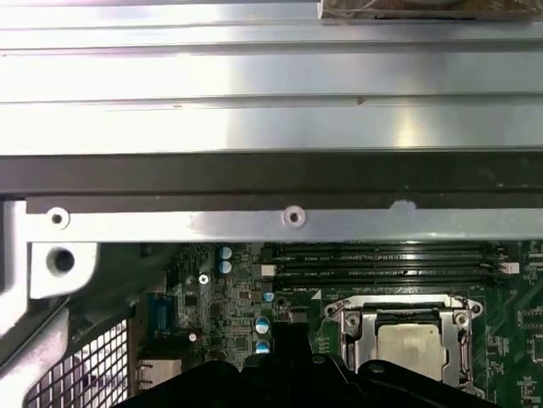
Give me the range from the camera to point [342, 250]. In cm, please. 21.6 centimetres
how far is point [342, 250] from point [185, 359] in real life
In cm, please. 11.6 centimetres
Need the closer of point [185, 359] and point [64, 87] to the camera. point [185, 359]
How far is point [135, 83] from me, looking through this camera in cm? 24.8 centimetres
depth from camera for point [254, 307]
In cm, please. 21.7 centimetres
How far does point [64, 87] sit from point [252, 20] in cm? 14.8 centimetres
